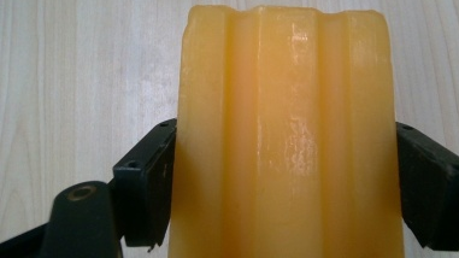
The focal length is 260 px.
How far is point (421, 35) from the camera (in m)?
0.177
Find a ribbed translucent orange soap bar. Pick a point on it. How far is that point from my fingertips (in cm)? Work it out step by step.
Where the fingertips would meet: at (275, 128), depth ≈ 11.2 cm
Ribbed translucent orange soap bar: at (286, 192), depth ≈ 7.1 cm
Forward = object depth − fingertip depth = 7.1 − 11.2 = -4.1 cm
Right of the fingertips ≈ 0.0 cm
Down from the fingertips ≈ 1.5 cm
Straight-line distance = √(forward² + right² + down²) = √((-4.1)² + 0.0² + 1.5²) = 4.4 cm
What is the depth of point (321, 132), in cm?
7.5
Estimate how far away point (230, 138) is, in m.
0.075
